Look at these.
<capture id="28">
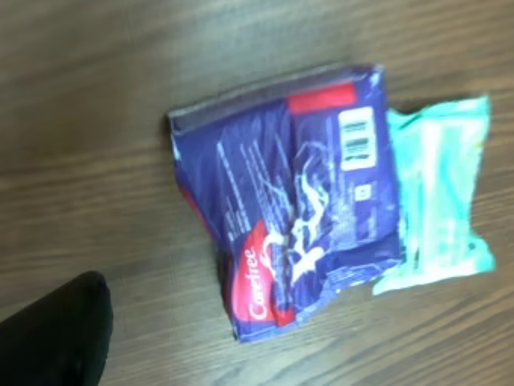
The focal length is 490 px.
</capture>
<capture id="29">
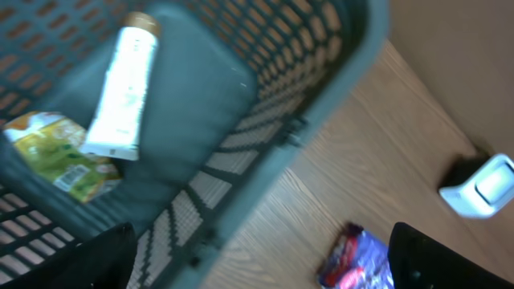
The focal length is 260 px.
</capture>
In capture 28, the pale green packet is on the right.
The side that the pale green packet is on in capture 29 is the left.
